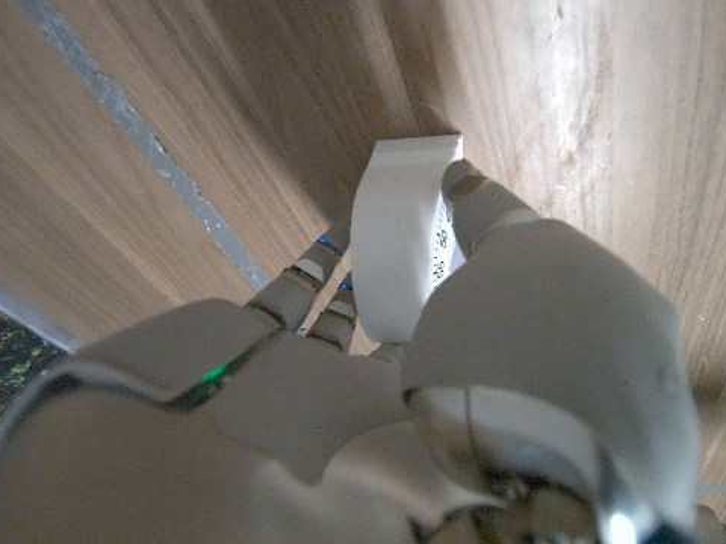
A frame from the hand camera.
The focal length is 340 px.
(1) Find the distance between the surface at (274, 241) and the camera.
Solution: The depth is 249 mm.
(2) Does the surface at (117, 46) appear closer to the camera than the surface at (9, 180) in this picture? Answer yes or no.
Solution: yes
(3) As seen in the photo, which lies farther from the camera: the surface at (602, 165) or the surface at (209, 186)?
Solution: The surface at (209, 186) is the farther one.
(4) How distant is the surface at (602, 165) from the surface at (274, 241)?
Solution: approx 208 mm
